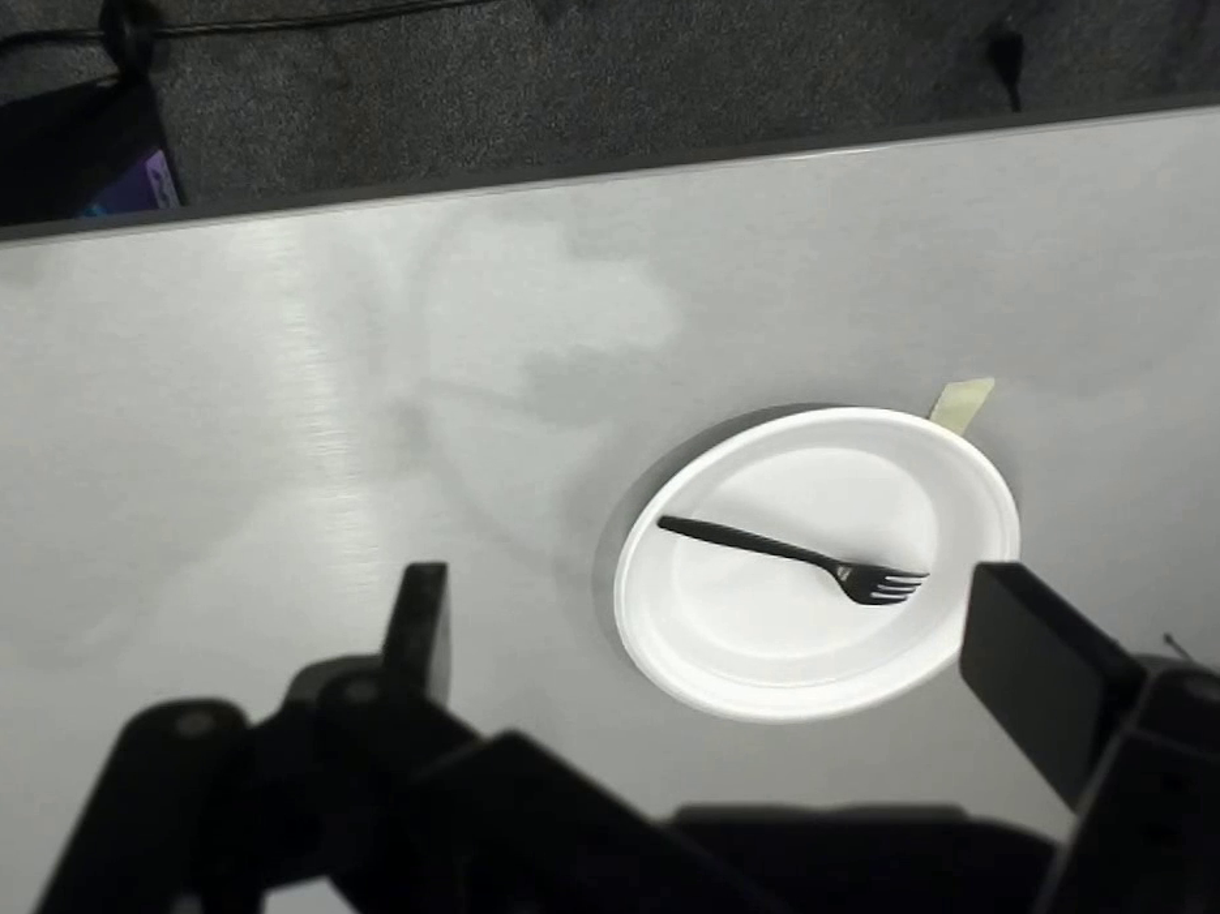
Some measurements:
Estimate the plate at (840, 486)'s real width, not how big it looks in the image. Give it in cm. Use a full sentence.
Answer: The breadth of the plate at (840, 486) is about 22.5 centimeters.
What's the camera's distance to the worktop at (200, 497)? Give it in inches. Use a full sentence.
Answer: Relative to the camera, the worktop at (200, 497) sits at a depth of 21.0 inches.
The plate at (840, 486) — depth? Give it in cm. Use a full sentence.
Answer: From the viewpoint of this photo, the plate at (840, 486) is 53.0 centimeters away.
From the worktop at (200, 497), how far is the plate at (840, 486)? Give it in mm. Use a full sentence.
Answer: The segment joining the worktop at (200, 497) and the plate at (840, 486) has a length of 356 millimeters.
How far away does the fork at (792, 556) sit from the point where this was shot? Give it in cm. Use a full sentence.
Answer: The fork at (792, 556) sits 53.9 centimeters from the camera.
